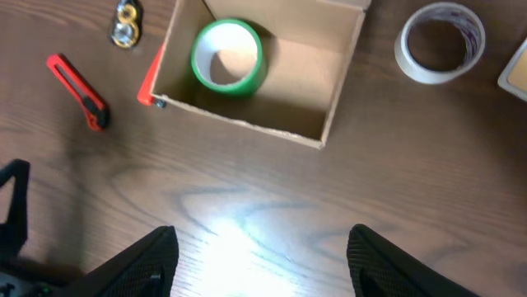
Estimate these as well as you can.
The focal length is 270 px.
The red box cutter @ (92, 103) lies ahead of the gripper tips, along the gripper axis, by 311 millimeters.
The white roll @ (447, 11) sits 318 millimeters from the camera.
With respect to the fingers, the green tape roll @ (227, 35) is located on the left.
For the arm to point straight at the green tape roll @ (227, 35), its up/down shift in the gripper's own frame is 59 millimeters up.
